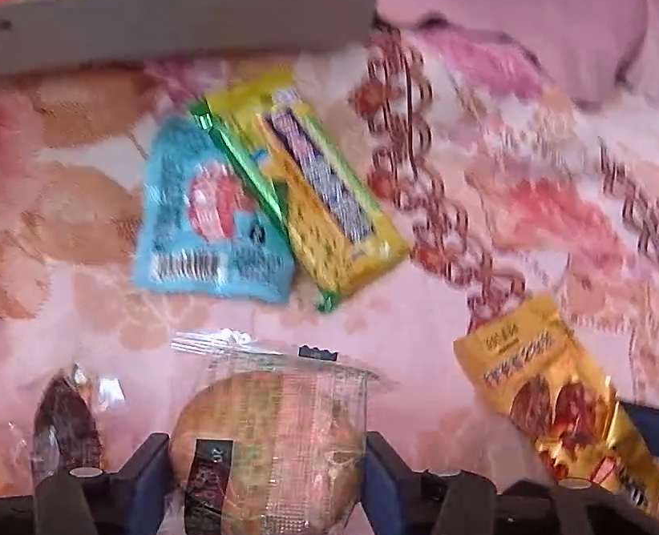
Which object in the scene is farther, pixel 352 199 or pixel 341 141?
pixel 341 141

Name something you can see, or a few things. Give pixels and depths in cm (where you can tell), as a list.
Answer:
- blue packet (207, 216): 24.2 cm
- yellow bar (324, 184): 26.1 cm
- dark small packet (67, 424): 16.8 cm
- grey tray (131, 28): 21.6 cm
- clear wrapper (272, 457)

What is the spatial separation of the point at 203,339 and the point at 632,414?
0.16 m

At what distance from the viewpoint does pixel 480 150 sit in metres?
0.34

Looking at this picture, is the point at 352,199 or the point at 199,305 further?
the point at 352,199

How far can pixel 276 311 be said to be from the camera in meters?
0.24

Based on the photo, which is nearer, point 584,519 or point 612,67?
point 584,519

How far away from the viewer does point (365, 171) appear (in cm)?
30.7

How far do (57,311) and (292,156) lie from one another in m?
0.12

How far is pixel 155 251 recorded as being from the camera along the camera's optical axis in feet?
0.76

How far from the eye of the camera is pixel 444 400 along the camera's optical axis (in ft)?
0.73

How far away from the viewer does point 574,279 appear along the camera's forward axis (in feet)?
0.98

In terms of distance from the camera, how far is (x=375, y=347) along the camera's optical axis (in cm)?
23.6

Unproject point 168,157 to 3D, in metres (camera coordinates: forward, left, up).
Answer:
(0.256, 0.070, 0.049)

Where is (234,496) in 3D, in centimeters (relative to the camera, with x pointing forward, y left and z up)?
(12.6, 2.1, -5.1)

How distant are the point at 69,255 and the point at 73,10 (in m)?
0.10

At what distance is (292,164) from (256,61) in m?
0.06

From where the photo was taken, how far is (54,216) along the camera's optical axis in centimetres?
23.2
